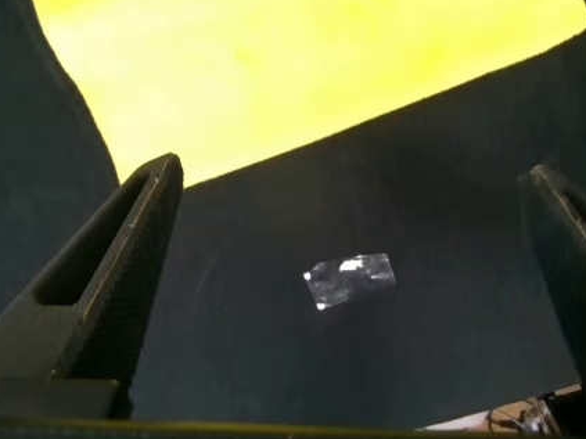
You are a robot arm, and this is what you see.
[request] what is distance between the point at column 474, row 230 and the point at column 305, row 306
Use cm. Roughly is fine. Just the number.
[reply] 13
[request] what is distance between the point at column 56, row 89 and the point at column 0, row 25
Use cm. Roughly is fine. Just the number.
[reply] 5
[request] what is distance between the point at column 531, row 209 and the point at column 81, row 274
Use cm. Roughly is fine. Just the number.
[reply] 11
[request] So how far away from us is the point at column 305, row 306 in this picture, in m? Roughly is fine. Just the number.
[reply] 0.32
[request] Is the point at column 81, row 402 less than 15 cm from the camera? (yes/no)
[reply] Yes
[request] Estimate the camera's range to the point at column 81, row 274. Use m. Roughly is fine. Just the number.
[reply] 0.09
